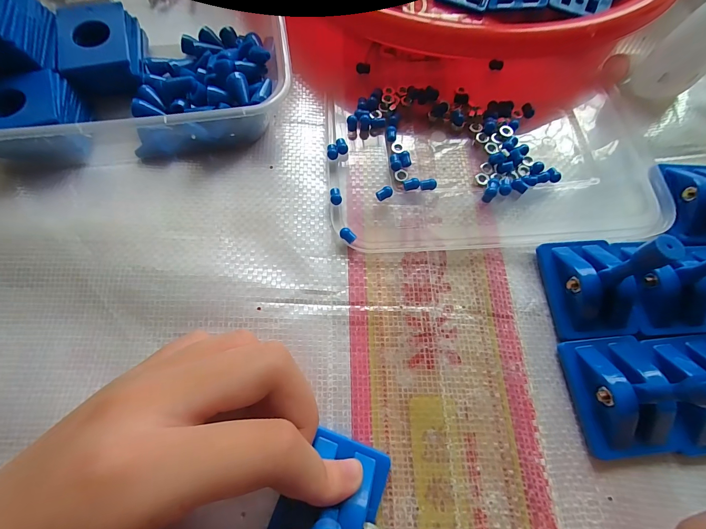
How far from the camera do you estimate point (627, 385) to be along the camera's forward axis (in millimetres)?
121

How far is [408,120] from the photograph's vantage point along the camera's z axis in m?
0.179

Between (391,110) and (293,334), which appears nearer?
(293,334)

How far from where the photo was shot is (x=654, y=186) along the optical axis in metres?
0.167

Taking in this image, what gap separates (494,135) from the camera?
0.171 meters

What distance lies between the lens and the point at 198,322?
137mm

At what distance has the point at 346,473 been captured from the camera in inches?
4.12

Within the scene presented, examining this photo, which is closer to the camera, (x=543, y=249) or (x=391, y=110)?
(x=543, y=249)

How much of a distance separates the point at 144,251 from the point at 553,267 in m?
0.185

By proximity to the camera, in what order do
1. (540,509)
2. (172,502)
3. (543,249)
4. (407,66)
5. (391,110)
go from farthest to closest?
(407,66), (391,110), (543,249), (540,509), (172,502)

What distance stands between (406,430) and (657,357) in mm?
110

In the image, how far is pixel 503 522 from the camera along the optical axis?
0.389ft

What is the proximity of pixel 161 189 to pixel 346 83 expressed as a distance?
4.60 inches

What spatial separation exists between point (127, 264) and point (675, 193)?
0.263 m

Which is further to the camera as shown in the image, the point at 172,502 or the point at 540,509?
the point at 540,509

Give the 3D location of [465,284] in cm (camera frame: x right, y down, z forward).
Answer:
(5.2, 0.9, 15.0)

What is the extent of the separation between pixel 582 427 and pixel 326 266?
0.124m

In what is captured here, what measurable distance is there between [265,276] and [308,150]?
7.3 centimetres

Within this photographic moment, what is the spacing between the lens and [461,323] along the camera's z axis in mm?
144

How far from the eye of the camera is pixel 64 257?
14.3cm

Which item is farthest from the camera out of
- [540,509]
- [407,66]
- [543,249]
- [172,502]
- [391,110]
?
[407,66]

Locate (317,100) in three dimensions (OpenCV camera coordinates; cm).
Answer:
(-2.0, -9.4, 18.4)

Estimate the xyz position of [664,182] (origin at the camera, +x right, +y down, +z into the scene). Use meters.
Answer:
(0.159, -0.042, 0.166)
